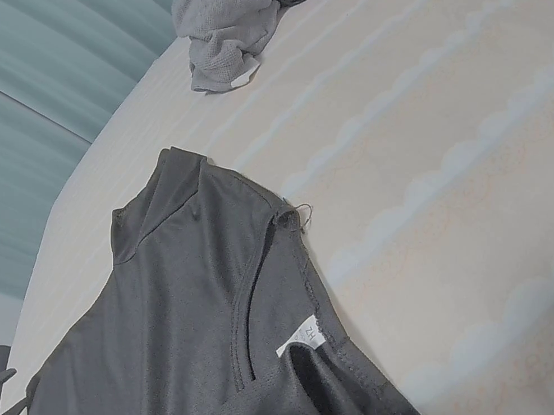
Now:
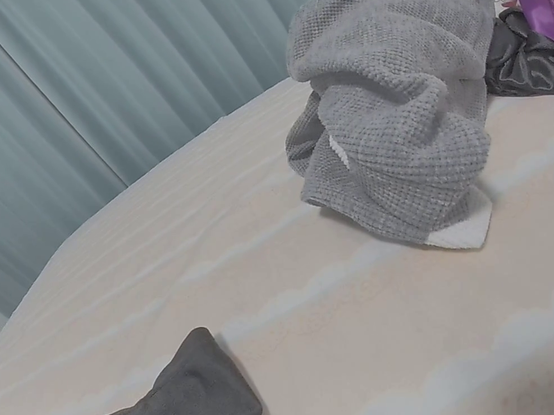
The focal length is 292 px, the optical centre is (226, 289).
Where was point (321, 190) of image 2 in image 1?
[198, 84]
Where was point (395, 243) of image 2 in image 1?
[226, 92]
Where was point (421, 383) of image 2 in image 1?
[227, 122]
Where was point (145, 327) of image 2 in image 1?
[142, 174]
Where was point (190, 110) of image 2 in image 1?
[127, 62]
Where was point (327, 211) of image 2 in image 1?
[205, 91]
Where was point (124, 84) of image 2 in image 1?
[64, 59]
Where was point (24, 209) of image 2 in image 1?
[7, 194]
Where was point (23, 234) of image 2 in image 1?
[13, 216]
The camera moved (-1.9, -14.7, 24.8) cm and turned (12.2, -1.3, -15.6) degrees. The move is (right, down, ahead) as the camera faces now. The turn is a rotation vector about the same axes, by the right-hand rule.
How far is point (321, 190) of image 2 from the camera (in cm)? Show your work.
Same point in image 1: (198, 84)
Lens distortion: too large to triangulate
Depth ≈ 15.3 cm
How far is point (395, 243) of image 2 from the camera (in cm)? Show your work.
Same point in image 1: (226, 92)
Lens distortion: too large to triangulate
Depth ≈ 13.6 cm
